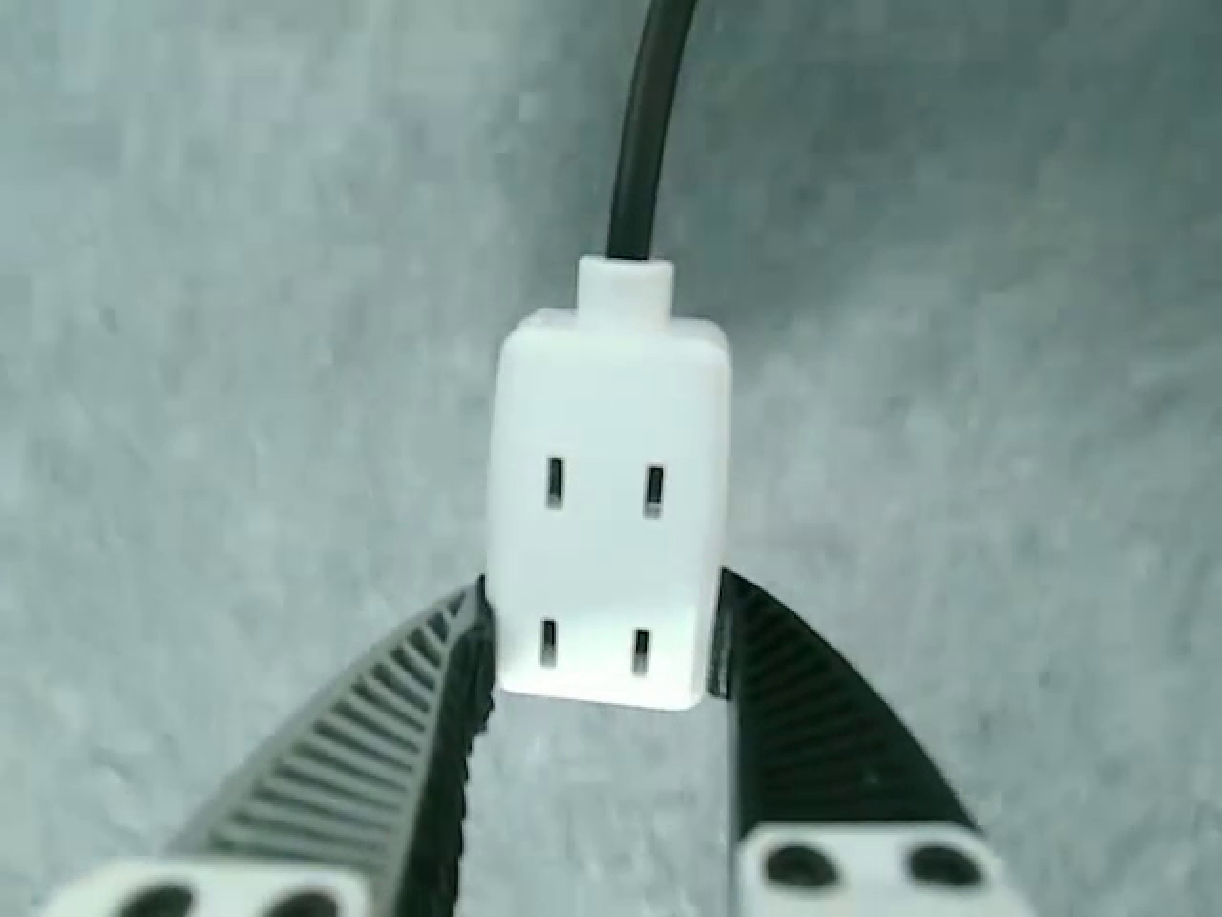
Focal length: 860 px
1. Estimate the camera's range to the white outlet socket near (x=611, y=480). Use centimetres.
about 10.9cm
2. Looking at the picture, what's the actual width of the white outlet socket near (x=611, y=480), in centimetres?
about 3.1cm
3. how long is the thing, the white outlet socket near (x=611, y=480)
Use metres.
about 0.059m
